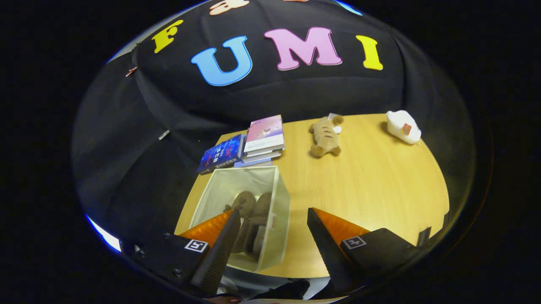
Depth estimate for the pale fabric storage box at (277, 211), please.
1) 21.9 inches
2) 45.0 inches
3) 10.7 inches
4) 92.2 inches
3
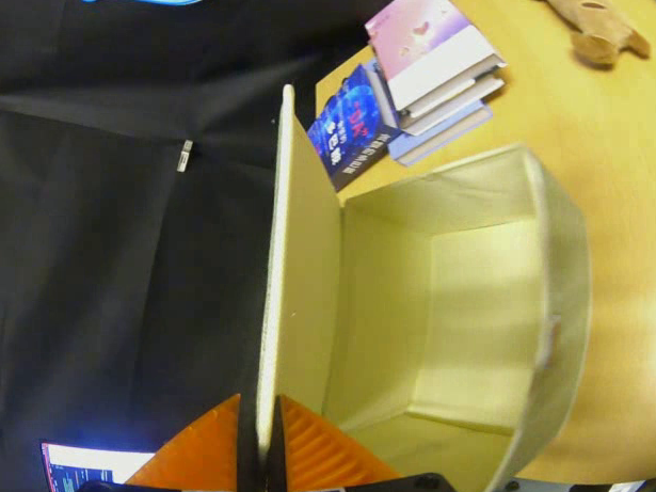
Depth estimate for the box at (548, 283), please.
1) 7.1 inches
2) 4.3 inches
1
